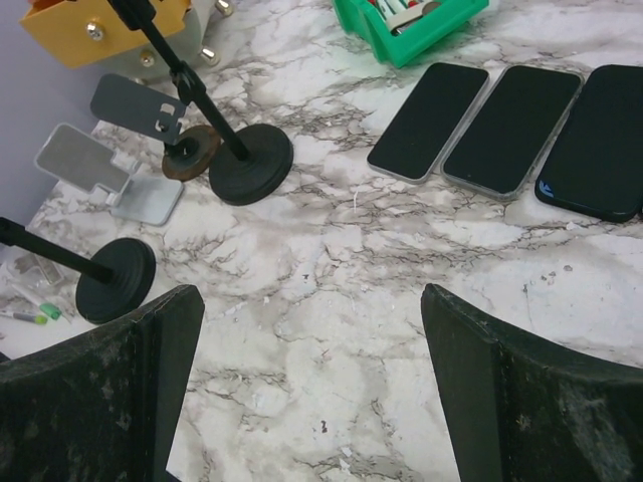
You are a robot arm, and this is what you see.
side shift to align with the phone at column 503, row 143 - 17 cm right.
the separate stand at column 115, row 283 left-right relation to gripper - Left.
